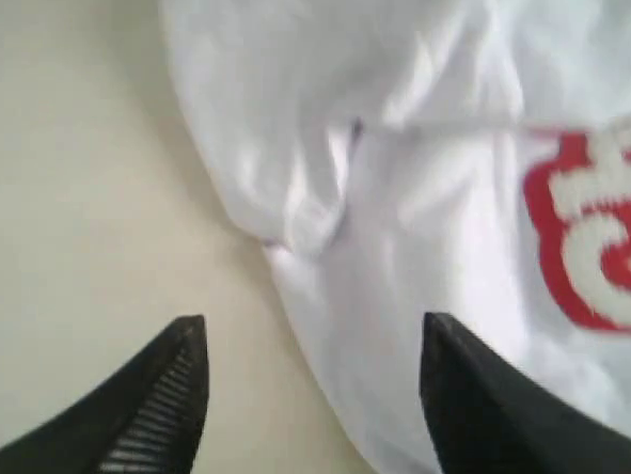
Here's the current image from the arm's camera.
Distance, the point at 317,272 to the point at 561,410? Report lengths in cm.
Approximately 21.1cm

Camera distance of the point at 396,251? Report lengths in cm.
Approximately 28.4cm

Next: depth of the point at 556,157 minus depth of the point at 613,468. Report lengths in cm.
Approximately 21.0cm

